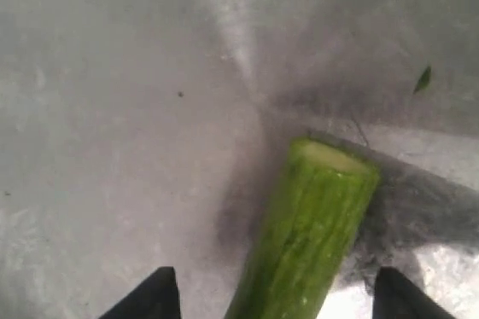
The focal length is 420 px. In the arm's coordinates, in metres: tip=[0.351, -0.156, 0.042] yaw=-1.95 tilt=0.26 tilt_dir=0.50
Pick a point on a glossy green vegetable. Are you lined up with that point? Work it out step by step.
Glossy green vegetable: pixel (294, 273)
Spot straight below the gripper: (277, 297)
Gap right in the image ≈ 0.006 m
Gap up in the image ≈ 0.011 m
Image right, in the arm's axes = (cos(yaw), sin(yaw)) = (cos(-1.95), sin(-1.95)) = (-0.370, -0.929)
Image up, in the arm's axes = (-sin(yaw), cos(yaw)) = (0.929, -0.370)
Move = gap right · image right + gap up · image up = 0.006 · (-0.370, -0.929) + 0.011 · (0.929, -0.370) = (0.008, -0.010) m
Goal = tip + move = (0.351, -0.156) + (0.008, -0.010) = (0.359, -0.166) m
Length of the move = √(0.008² + (-0.010)²) = 0.013 m
Lined up (within 0.02 m)? 0.013 < 0.02, so yes
